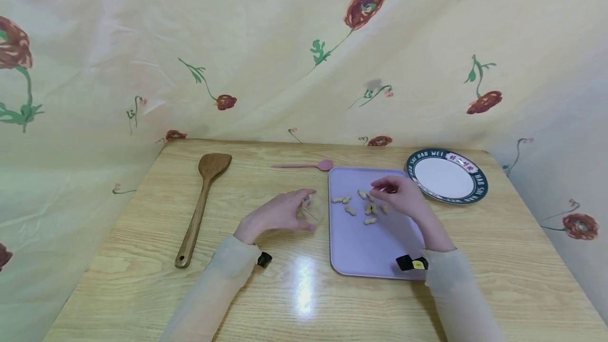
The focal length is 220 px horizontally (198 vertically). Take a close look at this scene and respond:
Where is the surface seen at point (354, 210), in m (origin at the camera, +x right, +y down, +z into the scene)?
(0.140, 0.106, 0.548)

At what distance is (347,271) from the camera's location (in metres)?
0.458

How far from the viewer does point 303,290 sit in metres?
0.439

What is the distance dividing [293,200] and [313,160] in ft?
0.747

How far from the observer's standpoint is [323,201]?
568 millimetres

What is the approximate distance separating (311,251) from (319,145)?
355 mm

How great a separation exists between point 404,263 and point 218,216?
0.418 m

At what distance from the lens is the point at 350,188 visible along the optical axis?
585 millimetres

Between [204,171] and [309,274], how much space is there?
1.287 feet

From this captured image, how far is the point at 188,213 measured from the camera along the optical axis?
0.556 m

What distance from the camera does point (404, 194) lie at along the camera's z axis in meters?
0.432

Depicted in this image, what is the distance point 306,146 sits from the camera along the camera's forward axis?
702mm

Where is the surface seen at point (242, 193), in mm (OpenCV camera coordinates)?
(-142, 65, 592)

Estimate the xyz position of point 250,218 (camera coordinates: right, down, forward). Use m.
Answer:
(-0.089, 0.102, 0.433)

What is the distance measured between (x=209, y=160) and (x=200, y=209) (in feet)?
0.557

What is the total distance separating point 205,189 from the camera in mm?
580

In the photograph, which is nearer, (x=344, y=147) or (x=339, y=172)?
(x=339, y=172)

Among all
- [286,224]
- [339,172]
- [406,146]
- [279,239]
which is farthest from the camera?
[406,146]

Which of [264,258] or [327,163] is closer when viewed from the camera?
[264,258]

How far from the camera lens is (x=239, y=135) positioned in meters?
0.701

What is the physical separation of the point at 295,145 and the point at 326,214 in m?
0.271

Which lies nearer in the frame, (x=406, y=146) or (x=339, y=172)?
(x=339, y=172)

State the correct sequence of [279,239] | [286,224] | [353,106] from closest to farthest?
[286,224] < [279,239] < [353,106]
